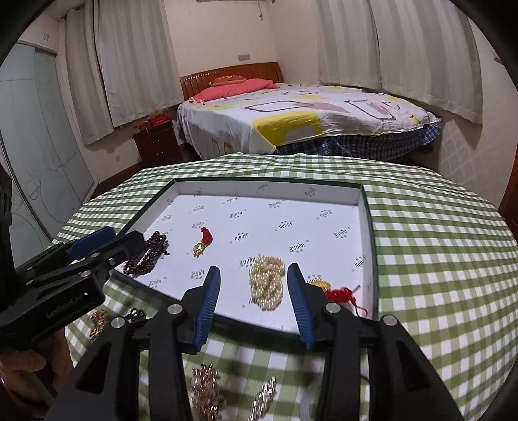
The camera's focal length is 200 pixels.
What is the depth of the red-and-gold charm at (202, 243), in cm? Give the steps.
Physical size ≈ 3.7 cm
Opposite edges: (198, 257), (208, 230)
Apparent size = √((208 − 198)² + (257 − 230)²) = 29 px
Depth = focal length × physical size ÷ apparent size = 200 × 3.7 ÷ 29 = 25.5 cm
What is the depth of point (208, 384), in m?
0.113
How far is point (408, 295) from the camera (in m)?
0.145
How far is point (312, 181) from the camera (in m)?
0.267
